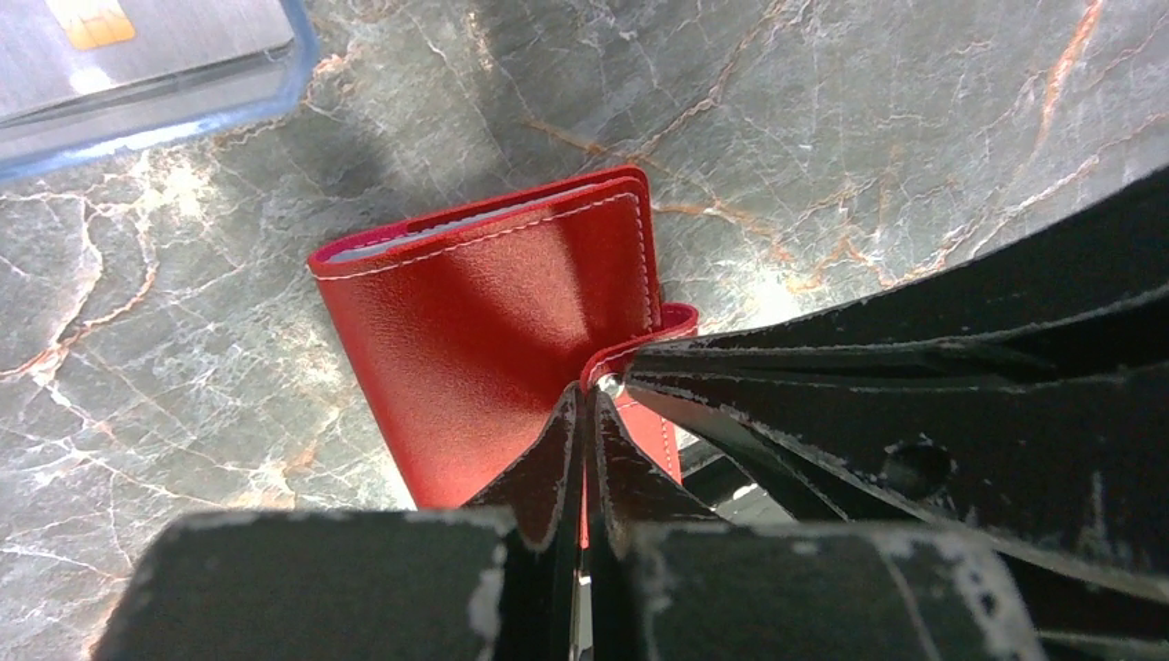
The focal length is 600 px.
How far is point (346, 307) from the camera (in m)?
0.13
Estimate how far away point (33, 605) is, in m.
0.14
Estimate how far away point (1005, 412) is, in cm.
6.8
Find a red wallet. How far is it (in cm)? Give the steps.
Location: (492, 296)
Edge pixels: (363, 388), (654, 262)
Size in pixels = sqrt((654 - 363)**2 + (388 - 262)**2) = 317 px
Actual size ~ 7.4 cm
Depth = focal length * actual size / size in pixels = 600 * 7.4 / 317 = 14.0 cm
